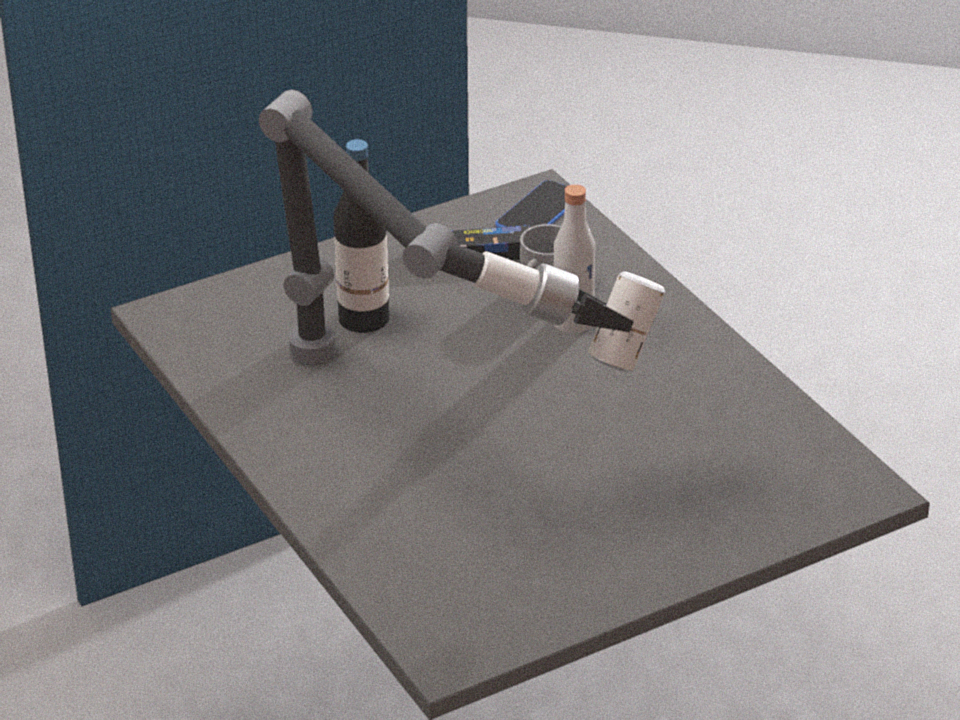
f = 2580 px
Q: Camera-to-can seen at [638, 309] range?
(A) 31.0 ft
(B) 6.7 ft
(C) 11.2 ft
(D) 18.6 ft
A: C
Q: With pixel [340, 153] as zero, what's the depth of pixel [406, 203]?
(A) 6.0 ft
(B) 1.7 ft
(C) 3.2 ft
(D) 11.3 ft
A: C
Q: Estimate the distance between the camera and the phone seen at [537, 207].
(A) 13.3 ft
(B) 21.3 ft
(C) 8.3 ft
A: A
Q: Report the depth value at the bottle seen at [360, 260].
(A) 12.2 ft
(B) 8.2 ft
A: A
